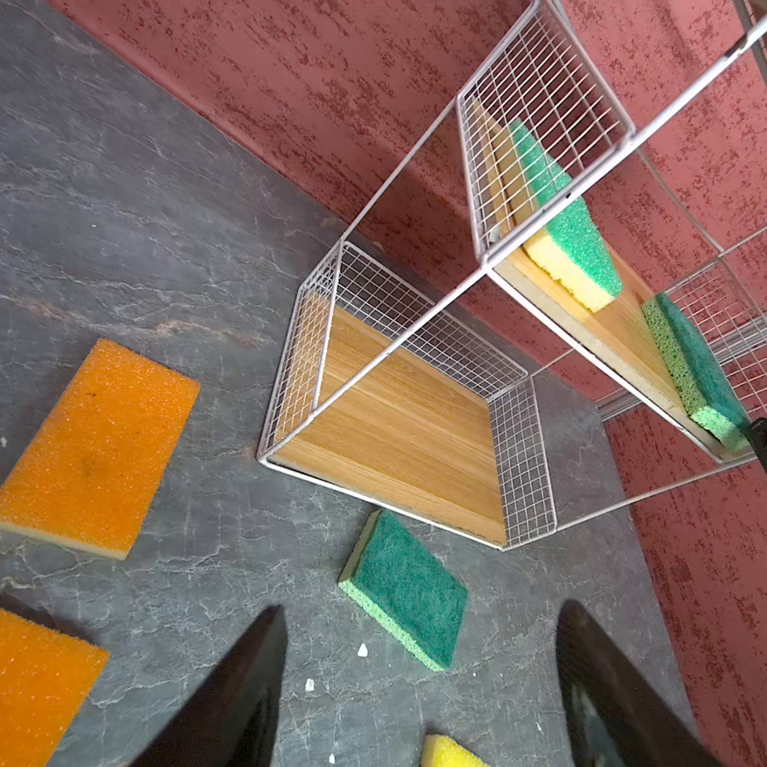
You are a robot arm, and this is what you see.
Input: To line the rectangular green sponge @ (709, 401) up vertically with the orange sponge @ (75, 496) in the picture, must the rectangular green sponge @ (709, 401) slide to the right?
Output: no
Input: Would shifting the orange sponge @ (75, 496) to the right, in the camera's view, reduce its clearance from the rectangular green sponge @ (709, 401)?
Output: yes
